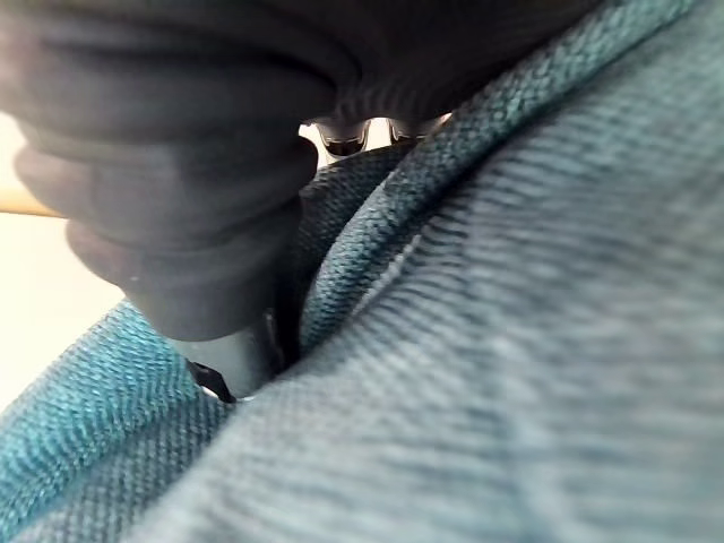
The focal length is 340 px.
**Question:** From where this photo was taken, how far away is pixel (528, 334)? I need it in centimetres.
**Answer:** 6.2 centimetres

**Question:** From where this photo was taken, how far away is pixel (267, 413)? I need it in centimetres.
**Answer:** 7.8 centimetres

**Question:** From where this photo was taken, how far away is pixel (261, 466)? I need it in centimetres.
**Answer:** 6.8 centimetres

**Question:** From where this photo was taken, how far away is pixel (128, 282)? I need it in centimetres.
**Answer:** 6.4 centimetres

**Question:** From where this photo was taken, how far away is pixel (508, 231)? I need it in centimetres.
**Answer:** 6.5 centimetres

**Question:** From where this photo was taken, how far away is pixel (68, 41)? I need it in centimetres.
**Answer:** 3.7 centimetres

